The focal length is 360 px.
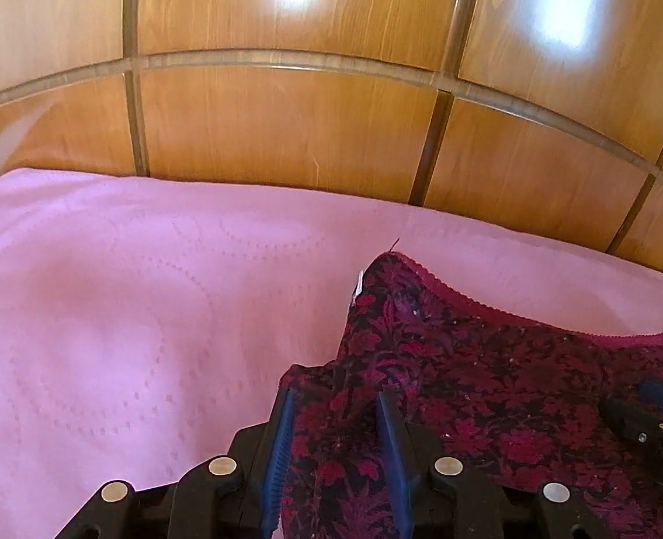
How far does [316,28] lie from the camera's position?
1.100 feet

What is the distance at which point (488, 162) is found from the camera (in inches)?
16.76

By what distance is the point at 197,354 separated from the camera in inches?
8.09

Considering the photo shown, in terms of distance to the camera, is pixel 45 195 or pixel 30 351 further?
pixel 45 195

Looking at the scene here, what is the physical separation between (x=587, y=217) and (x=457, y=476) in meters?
0.544

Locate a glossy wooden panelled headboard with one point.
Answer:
(308, 125)

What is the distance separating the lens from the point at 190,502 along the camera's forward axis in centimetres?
5.9

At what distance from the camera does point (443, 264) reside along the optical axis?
0.307 metres

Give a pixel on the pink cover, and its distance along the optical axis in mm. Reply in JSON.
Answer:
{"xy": [74, 359], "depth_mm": 186}

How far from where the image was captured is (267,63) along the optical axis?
36.3cm

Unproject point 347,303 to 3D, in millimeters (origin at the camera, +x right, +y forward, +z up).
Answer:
(11, 255, -24)

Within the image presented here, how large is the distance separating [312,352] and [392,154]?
11.79 inches

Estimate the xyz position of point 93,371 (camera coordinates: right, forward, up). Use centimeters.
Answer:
(-15.0, 18.3, -5.9)

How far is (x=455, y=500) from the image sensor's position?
0.199ft

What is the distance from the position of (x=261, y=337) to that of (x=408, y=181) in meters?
0.311

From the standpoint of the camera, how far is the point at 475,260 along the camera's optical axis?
12.68 inches

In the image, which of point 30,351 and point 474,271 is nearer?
point 30,351

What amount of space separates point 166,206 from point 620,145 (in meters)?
0.584
